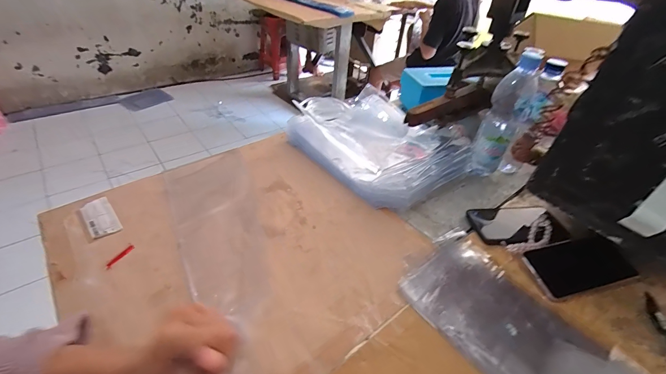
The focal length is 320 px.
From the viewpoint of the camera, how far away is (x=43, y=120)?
214.9 centimetres

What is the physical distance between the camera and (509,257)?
1.645 ft

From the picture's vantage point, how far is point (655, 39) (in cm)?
30.1

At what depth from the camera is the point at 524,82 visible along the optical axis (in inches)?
22.41

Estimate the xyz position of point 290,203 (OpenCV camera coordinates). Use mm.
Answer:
(-74, 28, 561)

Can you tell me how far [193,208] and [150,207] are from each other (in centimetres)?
7.8

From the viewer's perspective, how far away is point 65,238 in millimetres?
469

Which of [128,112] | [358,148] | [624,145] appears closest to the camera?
[624,145]

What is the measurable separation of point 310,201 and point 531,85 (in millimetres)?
446

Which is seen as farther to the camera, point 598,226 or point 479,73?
point 479,73

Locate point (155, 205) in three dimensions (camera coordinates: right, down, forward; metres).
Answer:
(-0.299, 0.032, 0.537)

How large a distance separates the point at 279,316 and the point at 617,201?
1.383ft

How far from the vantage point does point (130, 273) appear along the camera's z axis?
0.434m

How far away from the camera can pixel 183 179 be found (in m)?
0.583

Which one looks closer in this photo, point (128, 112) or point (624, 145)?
point (624, 145)

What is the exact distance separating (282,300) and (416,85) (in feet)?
2.132

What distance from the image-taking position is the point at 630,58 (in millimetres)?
319

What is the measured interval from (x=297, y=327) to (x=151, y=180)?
40.0 cm

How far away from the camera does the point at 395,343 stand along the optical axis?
0.378m

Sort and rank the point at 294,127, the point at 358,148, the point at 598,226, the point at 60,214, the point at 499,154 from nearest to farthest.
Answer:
1. the point at 598,226
2. the point at 60,214
3. the point at 499,154
4. the point at 294,127
5. the point at 358,148

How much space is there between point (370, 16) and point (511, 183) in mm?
1618

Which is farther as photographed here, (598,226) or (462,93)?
(462,93)

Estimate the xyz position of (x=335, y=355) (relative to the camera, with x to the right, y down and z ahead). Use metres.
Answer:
(0.003, 0.191, 0.362)
